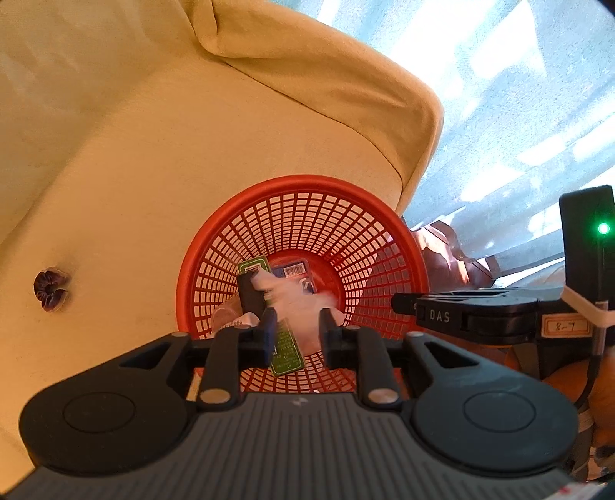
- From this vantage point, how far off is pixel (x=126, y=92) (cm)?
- Looks like 41.1 centimeters.
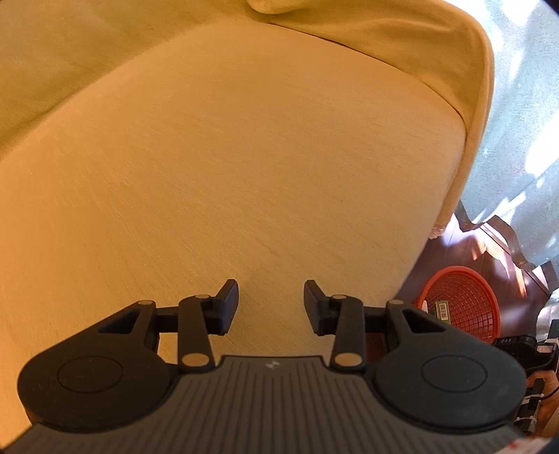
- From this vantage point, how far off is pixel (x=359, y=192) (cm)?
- Looks like 19.9 centimeters.
